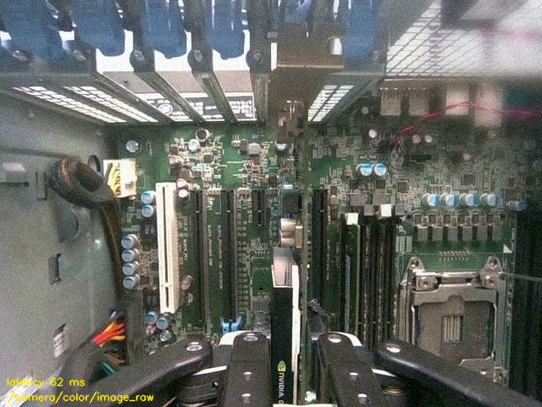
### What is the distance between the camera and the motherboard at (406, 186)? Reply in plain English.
I'd estimate 22.8 centimeters.

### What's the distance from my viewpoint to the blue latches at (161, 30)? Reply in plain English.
It's roughly 10.1 centimeters from the lens.

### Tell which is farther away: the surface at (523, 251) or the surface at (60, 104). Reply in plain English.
The surface at (523, 251) is further.

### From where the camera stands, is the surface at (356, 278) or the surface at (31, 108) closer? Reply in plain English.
The surface at (31, 108) is in front.

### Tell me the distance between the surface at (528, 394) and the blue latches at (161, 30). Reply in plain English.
About 31.9 centimeters, straight-line.

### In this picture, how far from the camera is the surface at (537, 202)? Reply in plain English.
Around 21.7 centimeters.

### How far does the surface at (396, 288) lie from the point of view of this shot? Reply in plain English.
The surface at (396, 288) sits about 23.3 centimeters away.

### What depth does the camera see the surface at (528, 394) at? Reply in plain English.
I'd say 23.7 centimeters.

